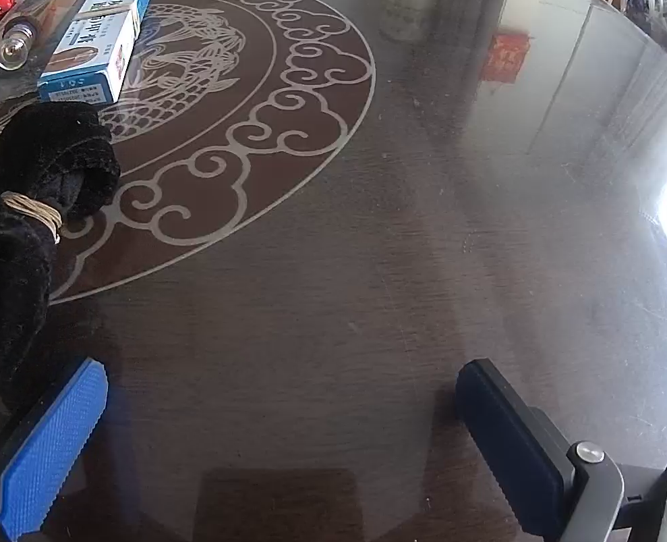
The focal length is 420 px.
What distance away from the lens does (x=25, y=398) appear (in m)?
0.100

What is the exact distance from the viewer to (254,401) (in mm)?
112

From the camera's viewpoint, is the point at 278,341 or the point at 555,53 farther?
the point at 555,53

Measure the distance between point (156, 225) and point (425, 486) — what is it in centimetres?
12.4

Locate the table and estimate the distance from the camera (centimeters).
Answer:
[407, 217], 15.4 centimeters

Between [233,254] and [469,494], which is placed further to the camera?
[233,254]

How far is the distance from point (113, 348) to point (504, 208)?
156 millimetres

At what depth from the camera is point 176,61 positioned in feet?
0.660

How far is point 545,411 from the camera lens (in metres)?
0.119

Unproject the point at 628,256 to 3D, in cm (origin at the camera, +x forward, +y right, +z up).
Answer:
(16.0, 14.0, 0.4)

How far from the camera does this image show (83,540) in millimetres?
82

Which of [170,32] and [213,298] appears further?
[170,32]

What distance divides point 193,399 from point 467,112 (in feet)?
0.606

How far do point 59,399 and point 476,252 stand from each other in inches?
5.55

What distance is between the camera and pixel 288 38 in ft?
0.729

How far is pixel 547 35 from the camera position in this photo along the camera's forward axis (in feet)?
0.949

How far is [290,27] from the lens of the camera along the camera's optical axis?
232mm

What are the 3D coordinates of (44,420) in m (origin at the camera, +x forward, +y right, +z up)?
(0.069, -0.061, -0.034)
